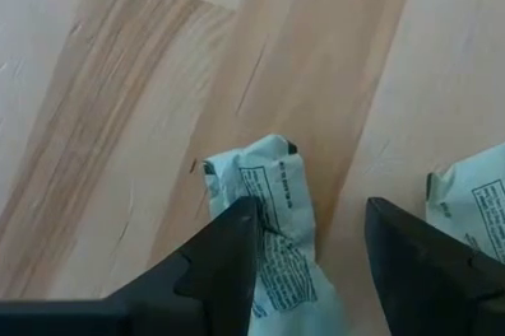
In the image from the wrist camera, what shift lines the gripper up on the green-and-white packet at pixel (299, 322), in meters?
Left 0.004 m, then down 0.025 m
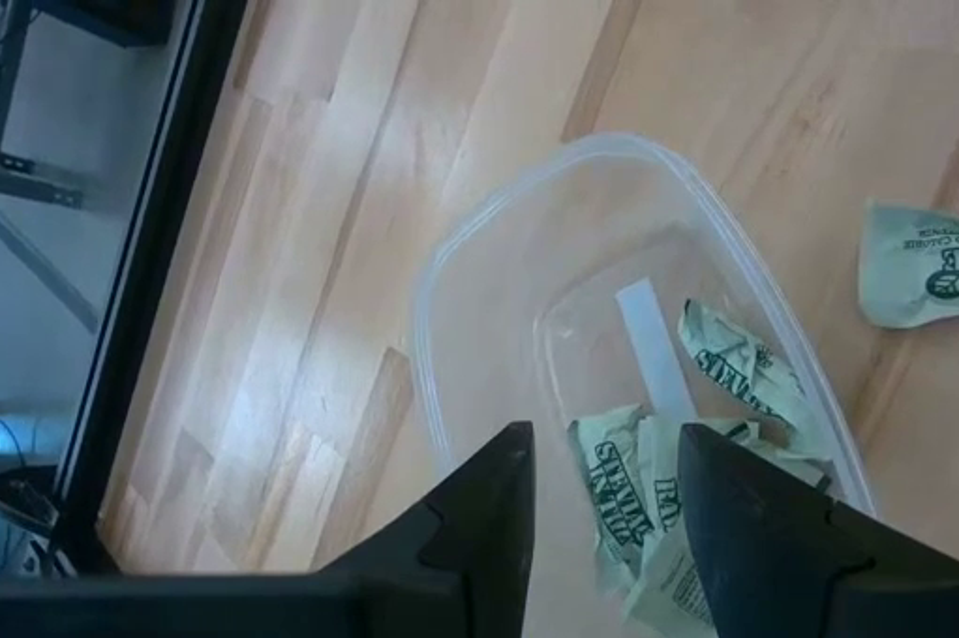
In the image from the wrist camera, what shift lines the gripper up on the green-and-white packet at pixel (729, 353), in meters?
Right 0.032 m, then up 0.004 m
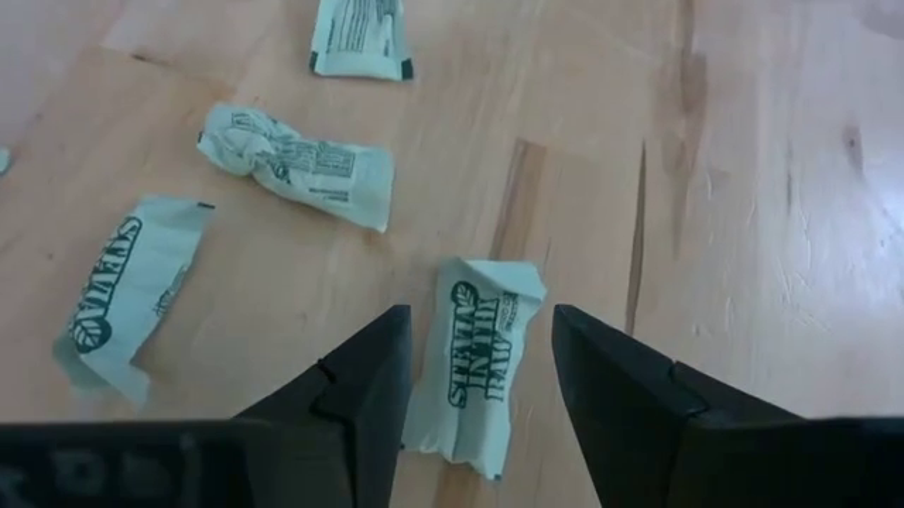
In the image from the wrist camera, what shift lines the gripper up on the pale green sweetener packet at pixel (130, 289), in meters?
Left 0.084 m, then up 0.010 m
